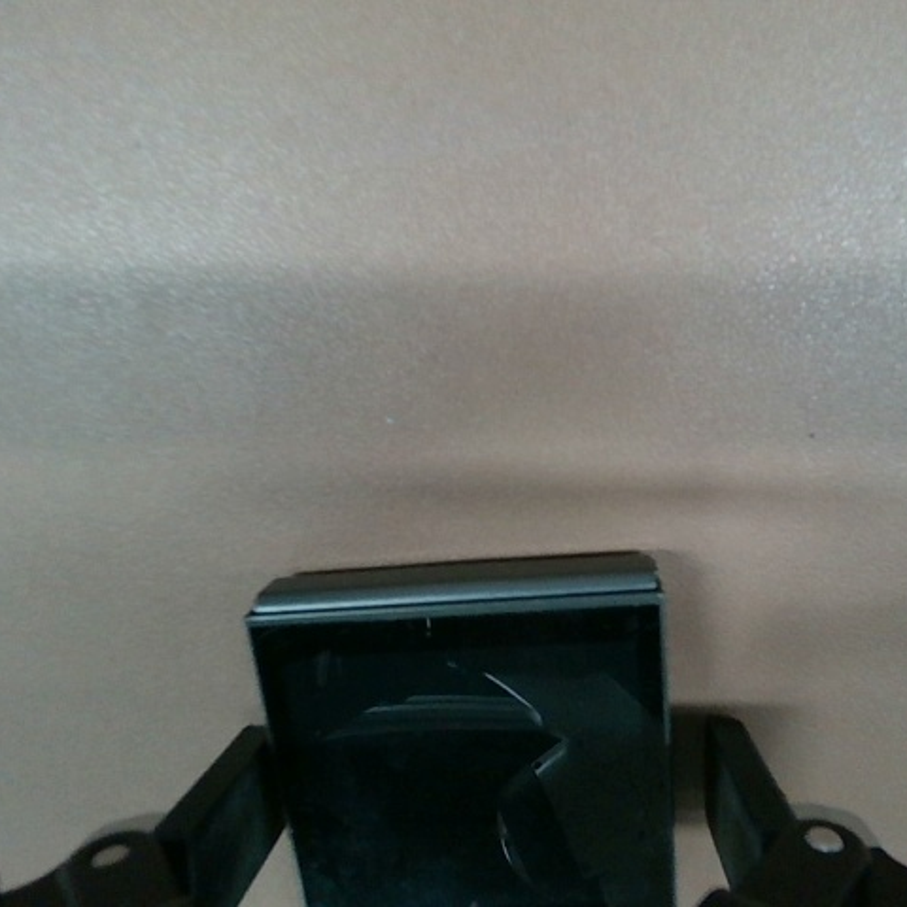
[request] Left/right offset of the small squarish black phone near (463, 747) with respect to the end effector in cm?
[reply] left 0.4 centimetres
